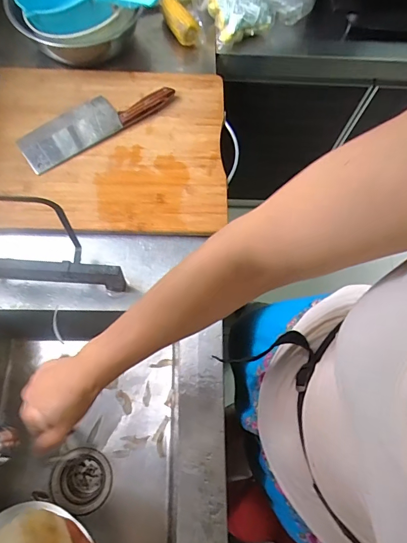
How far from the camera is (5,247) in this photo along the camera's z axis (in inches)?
27.25

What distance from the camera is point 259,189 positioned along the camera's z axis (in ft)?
4.753

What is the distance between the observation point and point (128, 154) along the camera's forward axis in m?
0.703

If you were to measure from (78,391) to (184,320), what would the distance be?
5.80 inches

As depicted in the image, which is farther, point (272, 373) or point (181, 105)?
point (181, 105)

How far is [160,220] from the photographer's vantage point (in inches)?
25.73

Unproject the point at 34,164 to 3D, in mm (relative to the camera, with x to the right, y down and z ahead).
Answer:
(-307, -194, 680)

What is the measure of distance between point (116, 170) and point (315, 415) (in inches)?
20.91

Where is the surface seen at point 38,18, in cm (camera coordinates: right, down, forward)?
(-31.4, -48.0, 71.7)

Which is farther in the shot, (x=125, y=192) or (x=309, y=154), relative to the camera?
(x=309, y=154)

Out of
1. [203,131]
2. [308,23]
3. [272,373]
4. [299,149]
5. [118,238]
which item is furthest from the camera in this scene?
[299,149]

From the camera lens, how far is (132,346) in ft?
1.230

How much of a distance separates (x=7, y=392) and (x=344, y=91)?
3.521 ft

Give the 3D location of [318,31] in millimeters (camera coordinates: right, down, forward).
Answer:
(249, -522, 834)

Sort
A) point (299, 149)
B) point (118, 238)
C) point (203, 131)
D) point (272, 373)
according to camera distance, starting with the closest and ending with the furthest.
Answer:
point (272, 373), point (118, 238), point (203, 131), point (299, 149)

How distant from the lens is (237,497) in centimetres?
126.1

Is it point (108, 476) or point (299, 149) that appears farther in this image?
point (299, 149)

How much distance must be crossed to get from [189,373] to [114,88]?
57.8cm

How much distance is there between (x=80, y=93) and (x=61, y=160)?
0.161m

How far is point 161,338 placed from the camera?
1.231ft

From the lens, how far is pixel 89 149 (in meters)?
0.702

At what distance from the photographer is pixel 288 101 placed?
1.031m

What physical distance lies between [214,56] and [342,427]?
32.34 inches
